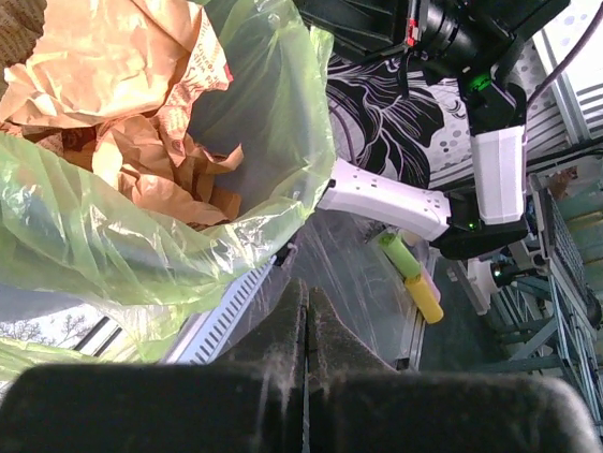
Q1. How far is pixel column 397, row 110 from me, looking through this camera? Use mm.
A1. The camera is 841 millimetres from pixel column 397, row 110.

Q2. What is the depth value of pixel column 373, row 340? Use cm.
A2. That's 84.5 centimetres.

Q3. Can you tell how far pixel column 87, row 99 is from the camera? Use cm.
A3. 22.3 centimetres from the camera.

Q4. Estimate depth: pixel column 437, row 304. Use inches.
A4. Somewhere near 42.0 inches.

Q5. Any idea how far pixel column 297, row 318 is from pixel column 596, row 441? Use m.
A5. approx 0.078 metres

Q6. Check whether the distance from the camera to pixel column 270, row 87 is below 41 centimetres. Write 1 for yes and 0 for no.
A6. 1

